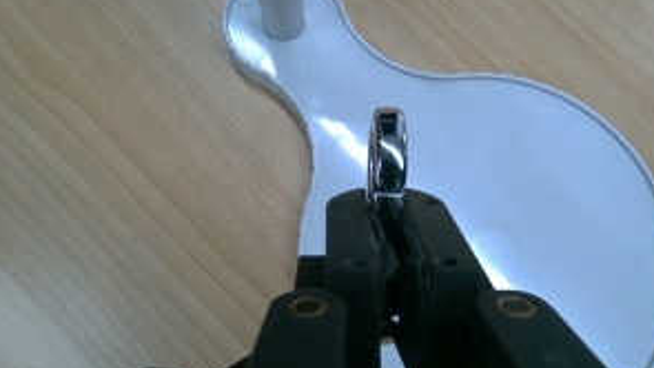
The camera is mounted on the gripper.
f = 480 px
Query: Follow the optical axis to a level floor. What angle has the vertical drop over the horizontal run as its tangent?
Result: 78°
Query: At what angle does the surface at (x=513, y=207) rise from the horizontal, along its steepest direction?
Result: 2°
